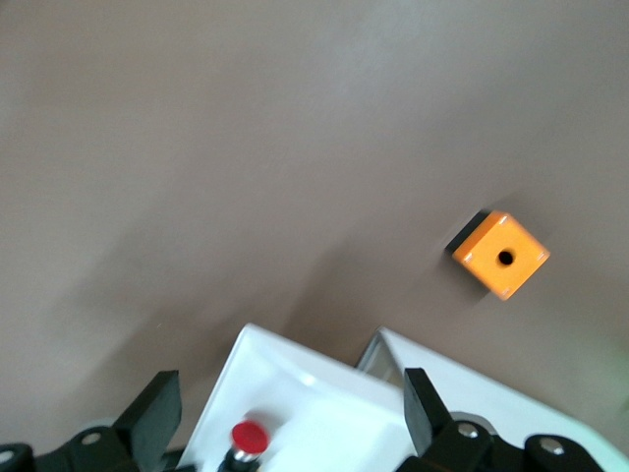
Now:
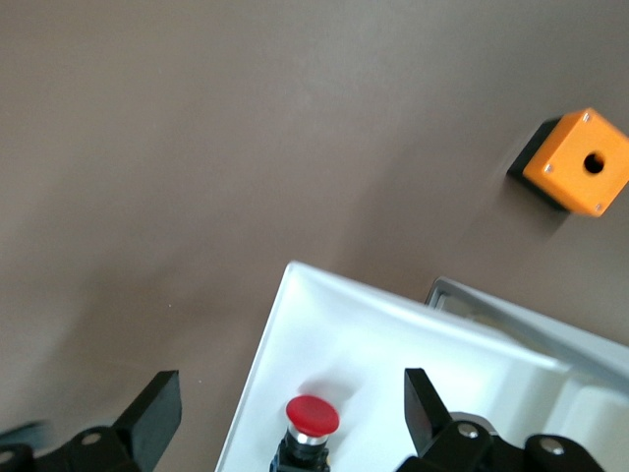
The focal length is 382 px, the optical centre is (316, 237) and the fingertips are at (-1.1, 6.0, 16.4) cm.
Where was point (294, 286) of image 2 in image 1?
[246, 347]
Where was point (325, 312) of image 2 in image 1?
[268, 365]
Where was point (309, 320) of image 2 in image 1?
[255, 369]
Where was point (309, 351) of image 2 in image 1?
[254, 390]
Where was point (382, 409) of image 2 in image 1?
[303, 439]
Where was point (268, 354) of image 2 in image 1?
[222, 391]
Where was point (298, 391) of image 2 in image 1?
[243, 418]
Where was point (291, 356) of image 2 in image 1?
[239, 393]
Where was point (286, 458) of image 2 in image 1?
[226, 467]
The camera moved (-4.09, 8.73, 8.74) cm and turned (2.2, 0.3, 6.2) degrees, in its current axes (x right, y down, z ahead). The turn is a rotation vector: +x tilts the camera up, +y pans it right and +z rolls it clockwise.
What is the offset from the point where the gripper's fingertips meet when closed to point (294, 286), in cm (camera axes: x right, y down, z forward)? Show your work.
In image 1: (246, 347)
Lens distortion: small
With the camera's turn undone = (246, 347) rotated by (-2.2, -0.3, -6.2) degrees = (256, 370)
Parallax in y = 370 - 286 = 84 px
Pixels from centre = 370 - 237 = 133 px
Depth = (focal length * move down - pixels from centre * move ahead) / parallax = (382 * 8.73 - 133 * 8.74) / 84 = (3334.86 - 1162.42) / 84 = 2172.44 / 84 = 25.9 cm
Right of the camera = (x - centre x) * depth / focal length = (294 - 316) * 25.9 / 382 = -1.5 cm
Down from the camera = (y - centre y) * depth / focal length = (286 - 237) * 25.9 / 382 = 3.3 cm
Offset = (right, down, depth) - fingertips = (-1.5, 3.3, 25.9) - (-1.1, 6.0, 16.4) = (-0.4, -2.7, 9.5) cm
Between the fingers? no
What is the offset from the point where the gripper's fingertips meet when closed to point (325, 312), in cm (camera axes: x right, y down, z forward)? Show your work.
In image 1: (268, 365)
Lens distortion: small
With the camera's turn undone = (268, 365) rotated by (-2.2, -0.3, -6.2) degrees = (280, 386)
Parallax in y = 386 - 312 = 74 px
Pixels from centre = 386 - 237 = 149 px
Depth = (focal length * move down - pixels from centre * move ahead) / parallax = (382 * 8.73 - 149 * 8.74) / 74 = (3334.86 - 1302.26) / 74 = 2032.6 / 74 = 27.5 cm
Right of the camera = (x - centre x) * depth / focal length = (325 - 316) * 27.5 / 382 = 0.6 cm
Down from the camera = (y - centre y) * depth / focal length = (312 - 237) * 27.5 / 382 = 5.4 cm
Offset = (right, down, depth) - fingertips = (0.6, 5.4, 27.5) - (-1.1, 6.0, 16.4) = (1.7, -0.6, 11.1) cm
Between the fingers? no
